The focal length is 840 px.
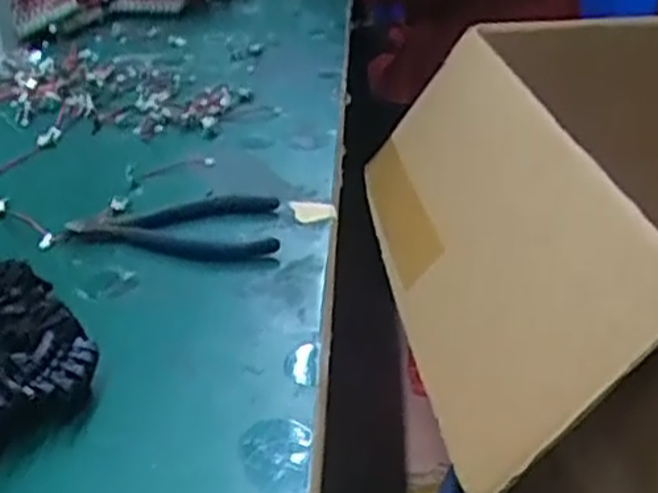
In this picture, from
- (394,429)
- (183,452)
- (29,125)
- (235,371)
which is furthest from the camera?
(394,429)

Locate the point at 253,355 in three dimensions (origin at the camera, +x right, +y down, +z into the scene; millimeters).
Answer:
(-33, 48, 375)

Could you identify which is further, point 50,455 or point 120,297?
point 120,297

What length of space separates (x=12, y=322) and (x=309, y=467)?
148 mm

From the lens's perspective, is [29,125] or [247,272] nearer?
[247,272]

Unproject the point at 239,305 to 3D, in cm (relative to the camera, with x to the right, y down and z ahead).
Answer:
(-4.4, 2.9, 41.6)

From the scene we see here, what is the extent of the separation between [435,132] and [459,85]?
0.200 feet

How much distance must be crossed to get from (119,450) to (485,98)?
476 mm

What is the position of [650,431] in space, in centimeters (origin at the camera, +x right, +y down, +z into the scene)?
(17.6, 10.1, 45.6)

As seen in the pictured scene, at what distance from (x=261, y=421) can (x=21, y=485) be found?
0.09 m

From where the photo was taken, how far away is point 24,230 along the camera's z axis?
1.576ft

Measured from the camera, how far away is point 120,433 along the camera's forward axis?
33.9 cm

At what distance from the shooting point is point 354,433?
1481 millimetres

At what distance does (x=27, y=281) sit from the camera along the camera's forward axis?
15.06 inches

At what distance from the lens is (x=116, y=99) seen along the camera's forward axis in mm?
686

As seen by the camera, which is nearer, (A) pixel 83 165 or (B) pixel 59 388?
(B) pixel 59 388

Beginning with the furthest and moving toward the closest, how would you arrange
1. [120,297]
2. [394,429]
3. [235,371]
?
[394,429] → [120,297] → [235,371]

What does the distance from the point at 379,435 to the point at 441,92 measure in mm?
856

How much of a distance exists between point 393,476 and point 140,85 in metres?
1.01

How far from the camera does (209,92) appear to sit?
68.2 cm

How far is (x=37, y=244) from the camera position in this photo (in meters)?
0.47

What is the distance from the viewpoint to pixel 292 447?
323 millimetres

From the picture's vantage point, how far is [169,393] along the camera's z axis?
0.36 m
